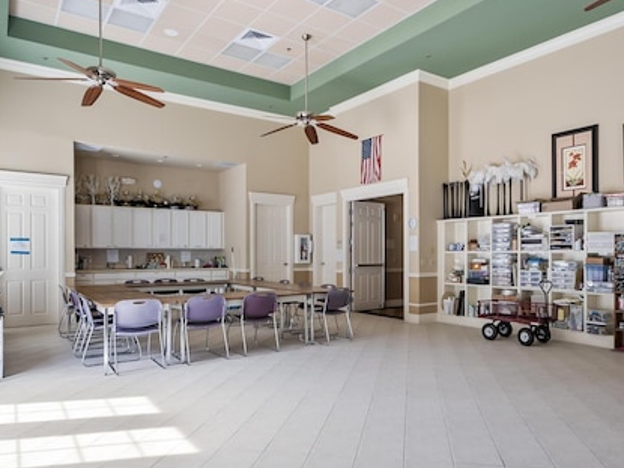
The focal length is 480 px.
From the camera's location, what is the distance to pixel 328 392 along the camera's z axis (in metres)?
4.28

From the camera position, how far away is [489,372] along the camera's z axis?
482 centimetres

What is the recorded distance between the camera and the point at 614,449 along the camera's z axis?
9.40 feet

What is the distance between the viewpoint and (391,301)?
36.3 ft

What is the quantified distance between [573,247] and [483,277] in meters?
1.58

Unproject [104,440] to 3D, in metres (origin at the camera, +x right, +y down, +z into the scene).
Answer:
(-1.40, 1.40, 3.30)

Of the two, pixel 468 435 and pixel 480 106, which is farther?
pixel 480 106

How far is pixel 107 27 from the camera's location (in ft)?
24.7

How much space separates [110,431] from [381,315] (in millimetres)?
6568

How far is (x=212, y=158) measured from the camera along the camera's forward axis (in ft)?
33.0

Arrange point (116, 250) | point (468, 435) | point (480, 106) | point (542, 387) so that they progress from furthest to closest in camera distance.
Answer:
point (116, 250), point (480, 106), point (542, 387), point (468, 435)

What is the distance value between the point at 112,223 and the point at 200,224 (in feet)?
5.77

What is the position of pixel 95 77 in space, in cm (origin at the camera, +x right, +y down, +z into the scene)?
(-257, -186, 597)

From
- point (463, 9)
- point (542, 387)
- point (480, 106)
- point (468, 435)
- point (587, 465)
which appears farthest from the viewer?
point (480, 106)

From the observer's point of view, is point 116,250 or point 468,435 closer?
point 468,435

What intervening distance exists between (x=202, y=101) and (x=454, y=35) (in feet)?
17.3

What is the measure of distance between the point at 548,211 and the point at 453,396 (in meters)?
3.76

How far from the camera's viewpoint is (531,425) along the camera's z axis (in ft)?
10.9

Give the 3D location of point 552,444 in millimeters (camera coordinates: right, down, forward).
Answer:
(1584, 1385, 2978)

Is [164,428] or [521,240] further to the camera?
[521,240]

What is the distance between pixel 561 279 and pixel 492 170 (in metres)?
2.09

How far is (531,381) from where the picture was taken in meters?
4.44

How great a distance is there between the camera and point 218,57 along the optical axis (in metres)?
8.58
